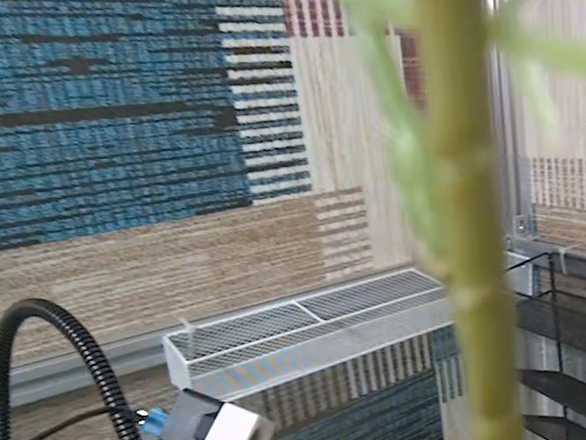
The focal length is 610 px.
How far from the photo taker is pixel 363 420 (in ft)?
2.682

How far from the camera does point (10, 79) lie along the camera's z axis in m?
0.656

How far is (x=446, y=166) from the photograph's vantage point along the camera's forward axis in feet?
0.193

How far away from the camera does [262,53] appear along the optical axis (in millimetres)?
733

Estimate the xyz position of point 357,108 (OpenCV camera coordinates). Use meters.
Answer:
(0.083, -0.121, 0.778)

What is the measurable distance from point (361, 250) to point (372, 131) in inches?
5.36

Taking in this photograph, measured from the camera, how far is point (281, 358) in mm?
664

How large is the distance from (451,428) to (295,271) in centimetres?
34.1

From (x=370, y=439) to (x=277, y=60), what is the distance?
1.487 feet

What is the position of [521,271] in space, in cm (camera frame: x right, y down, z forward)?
(29.7, 5.7, 77.3)

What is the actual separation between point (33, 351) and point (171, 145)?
0.733 ft

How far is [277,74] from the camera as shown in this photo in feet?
2.432

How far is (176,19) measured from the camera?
699 millimetres

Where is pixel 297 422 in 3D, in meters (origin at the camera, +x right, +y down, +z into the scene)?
(0.005, 0.236, 0.781)

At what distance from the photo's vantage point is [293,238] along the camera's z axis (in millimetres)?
761

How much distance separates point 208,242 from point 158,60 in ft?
0.550

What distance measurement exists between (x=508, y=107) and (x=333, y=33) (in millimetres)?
259

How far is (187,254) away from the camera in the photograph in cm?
72.0
